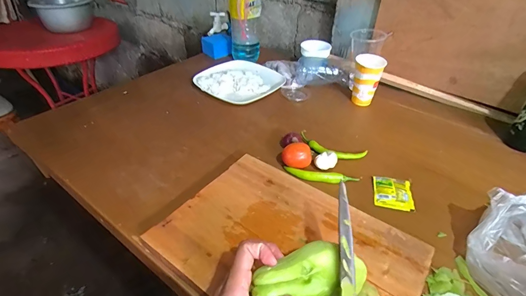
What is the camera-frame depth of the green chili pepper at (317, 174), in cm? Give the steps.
Opposite edges: (285, 170), (360, 179)
Real span parallel to the image plane ≈ 14.4 cm
Span in the image = √((360 - 285)² + (179 - 170)²) = 76 px
Focal length ≈ 310 px
Distance = focal length × real span / span in the image = 310 × 14.4 / 76 = 58.7 cm
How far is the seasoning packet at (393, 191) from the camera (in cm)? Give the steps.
Opposite edges: (372, 176), (415, 210)
Real span parallel to the image plane ≈ 10.0 cm
Span in the image = √((415 - 372)² + (210 - 176)²) = 55 px
Distance = focal length × real span / span in the image = 310 × 10.0 / 55 = 56.4 cm
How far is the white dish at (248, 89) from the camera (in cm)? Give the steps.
Opposite edges: (199, 72), (275, 91)
Real span parallel to the image plane ≈ 22.7 cm
Span in the image = √((275 - 199)² + (91 - 72)²) = 78 px
Distance = focal length × real span / span in the image = 310 × 22.7 / 78 = 90.2 cm
